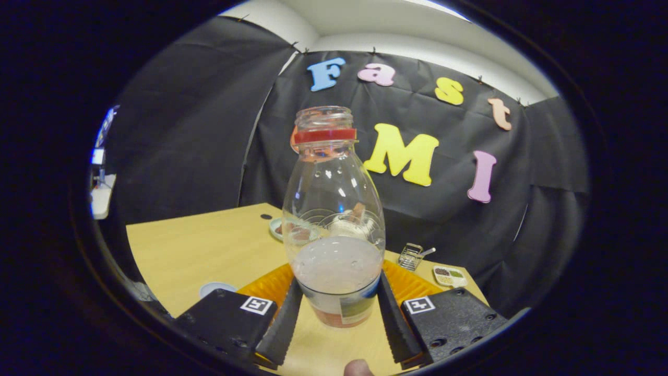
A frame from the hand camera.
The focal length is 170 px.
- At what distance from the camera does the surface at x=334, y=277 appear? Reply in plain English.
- The surface at x=334, y=277 sits 0.090m from the camera.
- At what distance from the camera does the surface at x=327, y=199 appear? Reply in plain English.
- The surface at x=327, y=199 sits 0.086m from the camera.
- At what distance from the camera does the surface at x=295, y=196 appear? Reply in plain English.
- The surface at x=295, y=196 sits 0.091m from the camera.
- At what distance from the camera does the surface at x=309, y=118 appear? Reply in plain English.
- The surface at x=309, y=118 sits 0.083m from the camera.
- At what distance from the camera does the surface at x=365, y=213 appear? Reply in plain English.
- The surface at x=365, y=213 sits 0.091m from the camera.
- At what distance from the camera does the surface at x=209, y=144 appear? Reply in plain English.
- The surface at x=209, y=144 sits 0.814m from the camera.
